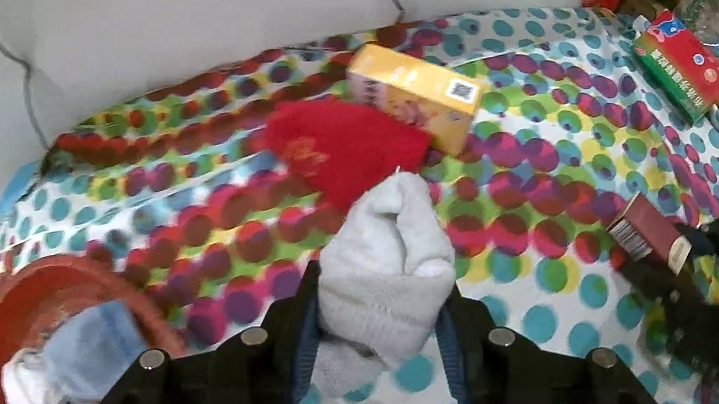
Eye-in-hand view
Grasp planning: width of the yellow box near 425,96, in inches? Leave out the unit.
1.7
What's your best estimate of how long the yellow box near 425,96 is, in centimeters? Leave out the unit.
8.5
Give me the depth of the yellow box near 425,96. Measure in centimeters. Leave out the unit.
20.8
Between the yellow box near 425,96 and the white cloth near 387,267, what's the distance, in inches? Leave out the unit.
5.3
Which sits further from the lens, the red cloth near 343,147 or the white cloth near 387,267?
red cloth
